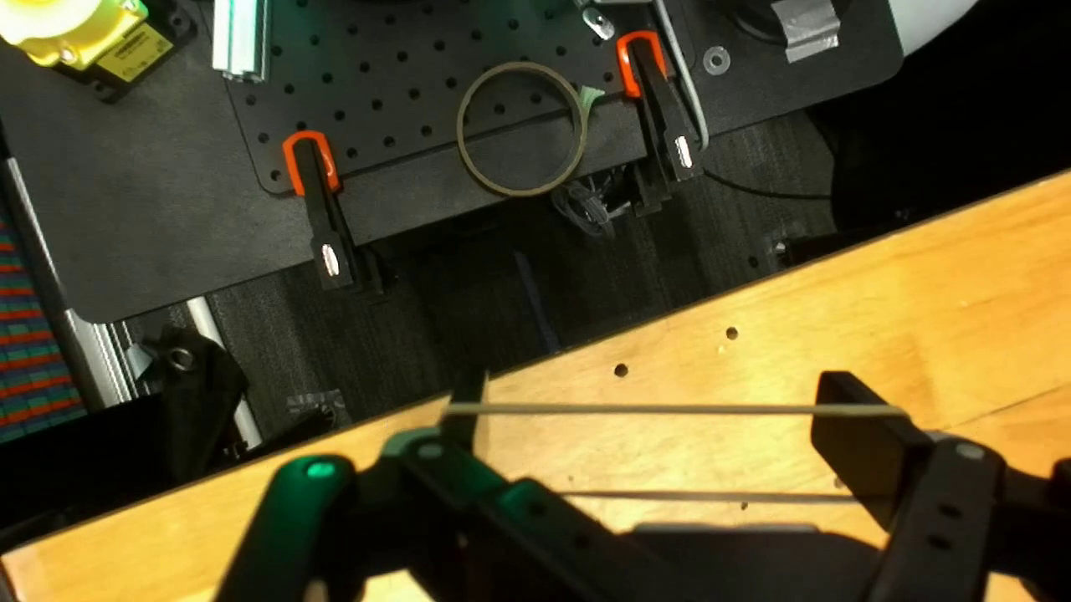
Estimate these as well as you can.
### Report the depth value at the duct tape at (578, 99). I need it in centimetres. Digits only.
42.6

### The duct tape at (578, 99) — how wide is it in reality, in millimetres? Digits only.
91

